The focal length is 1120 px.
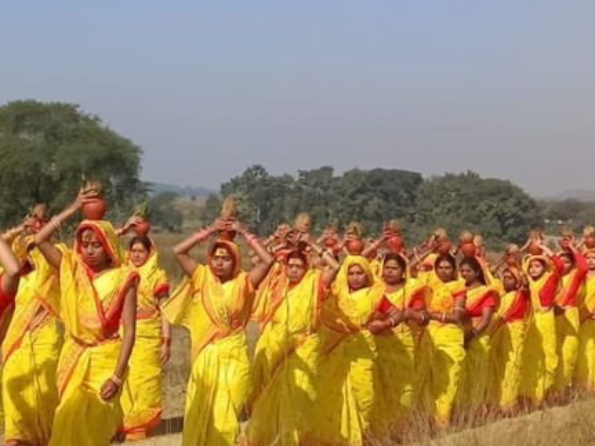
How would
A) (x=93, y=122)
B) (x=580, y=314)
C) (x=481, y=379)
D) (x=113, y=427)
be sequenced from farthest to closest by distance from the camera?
(x=93, y=122)
(x=580, y=314)
(x=481, y=379)
(x=113, y=427)

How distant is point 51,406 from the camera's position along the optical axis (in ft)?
32.7

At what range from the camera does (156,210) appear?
71.2 meters

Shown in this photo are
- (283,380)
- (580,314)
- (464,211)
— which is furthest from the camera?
(464,211)

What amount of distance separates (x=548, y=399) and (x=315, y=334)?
16.7ft

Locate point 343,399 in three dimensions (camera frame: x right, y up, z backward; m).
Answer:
(0.39, -1.57, -10.06)

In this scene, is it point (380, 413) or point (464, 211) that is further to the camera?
point (464, 211)

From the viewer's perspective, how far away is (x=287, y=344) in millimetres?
9531

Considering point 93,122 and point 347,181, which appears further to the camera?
point 347,181

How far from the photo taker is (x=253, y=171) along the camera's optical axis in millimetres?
75600

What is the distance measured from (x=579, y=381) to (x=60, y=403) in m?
9.12

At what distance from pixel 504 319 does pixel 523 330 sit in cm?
62

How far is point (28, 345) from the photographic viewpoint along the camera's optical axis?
397 inches

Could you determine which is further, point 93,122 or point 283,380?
point 93,122

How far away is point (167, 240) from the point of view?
4423cm

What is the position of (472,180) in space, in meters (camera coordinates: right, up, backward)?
(10.40, 2.56, -70.37)

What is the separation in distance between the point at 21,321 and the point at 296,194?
61.7m

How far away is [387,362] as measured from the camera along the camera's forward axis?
36.0 feet

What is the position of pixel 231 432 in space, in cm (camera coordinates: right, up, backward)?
(-49, -154, -818)

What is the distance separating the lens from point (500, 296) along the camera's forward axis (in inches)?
475

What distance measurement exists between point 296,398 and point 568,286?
18.0ft

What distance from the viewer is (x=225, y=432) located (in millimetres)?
8162

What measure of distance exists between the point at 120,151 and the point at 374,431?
111 feet
